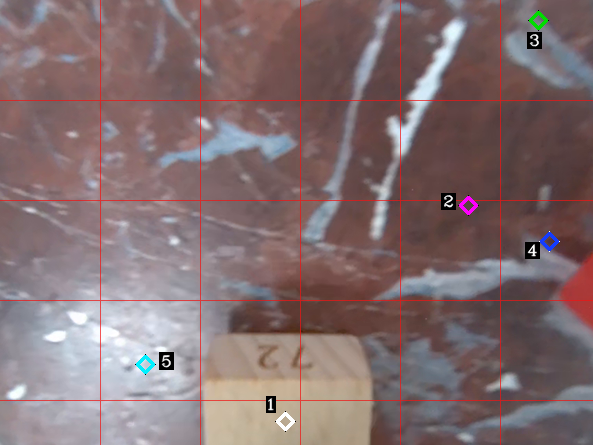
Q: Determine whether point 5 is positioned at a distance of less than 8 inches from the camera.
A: Yes
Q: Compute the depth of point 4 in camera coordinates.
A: Roughly 3.4 inches from the viewpoint.
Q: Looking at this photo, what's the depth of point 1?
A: Roughly 3.0 inches from the viewpoint.
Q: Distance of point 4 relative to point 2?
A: It comes to 0.6 inches.
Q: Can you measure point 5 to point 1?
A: 1.2 inches or so.
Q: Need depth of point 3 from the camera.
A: 3.1 inches or so.
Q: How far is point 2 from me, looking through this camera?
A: Close to 3.4 inches.
